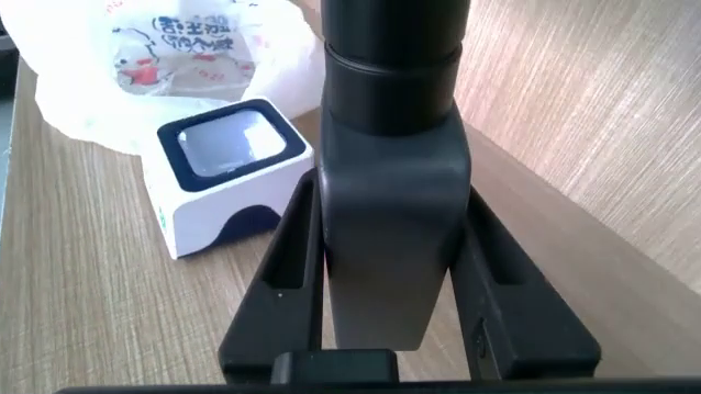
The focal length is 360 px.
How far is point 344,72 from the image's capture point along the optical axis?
74 millimetres

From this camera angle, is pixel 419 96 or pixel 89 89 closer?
pixel 419 96

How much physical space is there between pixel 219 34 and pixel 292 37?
130 mm

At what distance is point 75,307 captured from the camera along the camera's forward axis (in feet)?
0.702

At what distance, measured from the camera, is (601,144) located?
341 millimetres

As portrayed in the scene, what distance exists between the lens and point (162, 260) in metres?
0.246

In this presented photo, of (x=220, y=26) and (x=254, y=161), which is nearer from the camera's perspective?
(x=254, y=161)

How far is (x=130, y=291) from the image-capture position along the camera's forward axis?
0.227 meters

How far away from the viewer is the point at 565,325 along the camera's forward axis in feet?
0.234

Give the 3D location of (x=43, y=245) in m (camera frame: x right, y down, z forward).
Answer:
(-0.208, 0.033, 0.241)

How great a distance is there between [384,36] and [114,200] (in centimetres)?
28.7

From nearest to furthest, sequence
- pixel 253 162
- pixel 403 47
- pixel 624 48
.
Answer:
1. pixel 403 47
2. pixel 253 162
3. pixel 624 48

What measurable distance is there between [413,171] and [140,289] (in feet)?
0.725

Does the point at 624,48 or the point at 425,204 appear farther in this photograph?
the point at 624,48

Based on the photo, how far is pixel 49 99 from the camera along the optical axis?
0.319 meters

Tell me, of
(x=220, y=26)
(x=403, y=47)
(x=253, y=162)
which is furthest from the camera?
(x=220, y=26)

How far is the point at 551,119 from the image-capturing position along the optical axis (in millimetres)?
377

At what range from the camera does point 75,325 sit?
0.207m

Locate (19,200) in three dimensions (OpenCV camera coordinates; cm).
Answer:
(-24.7, 0.2, 26.5)

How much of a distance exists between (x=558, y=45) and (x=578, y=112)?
0.228 feet

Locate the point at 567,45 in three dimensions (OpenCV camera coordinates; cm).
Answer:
(21.1, -14.8, 34.7)

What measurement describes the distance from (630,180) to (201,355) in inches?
14.92

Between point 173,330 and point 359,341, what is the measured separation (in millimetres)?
138
